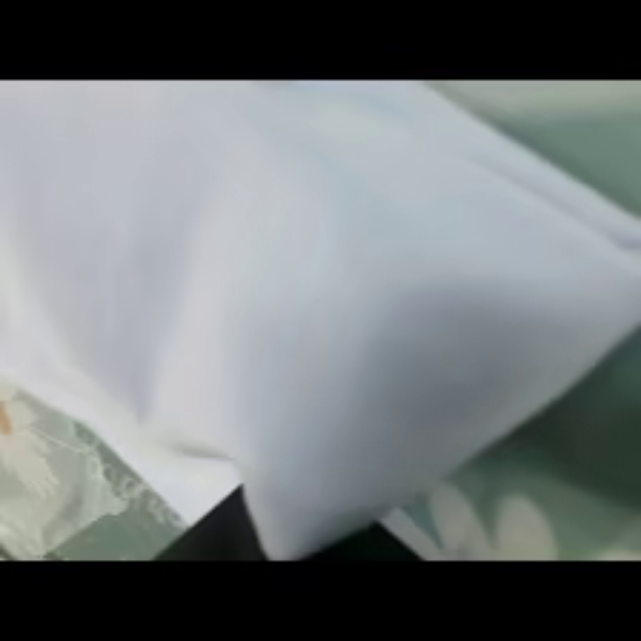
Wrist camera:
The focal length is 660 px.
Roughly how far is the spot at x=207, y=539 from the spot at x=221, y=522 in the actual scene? 10 millimetres
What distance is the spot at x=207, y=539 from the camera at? 140 millimetres
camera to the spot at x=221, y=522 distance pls 149 millimetres
